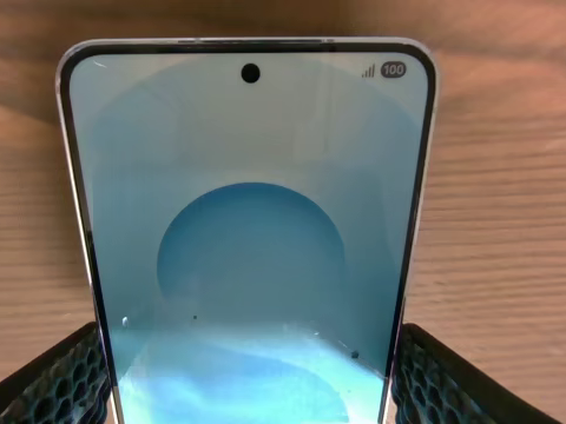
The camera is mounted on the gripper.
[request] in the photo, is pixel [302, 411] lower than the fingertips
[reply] yep
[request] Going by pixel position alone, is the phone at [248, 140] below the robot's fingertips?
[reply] nope
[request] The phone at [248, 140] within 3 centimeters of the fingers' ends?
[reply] nope
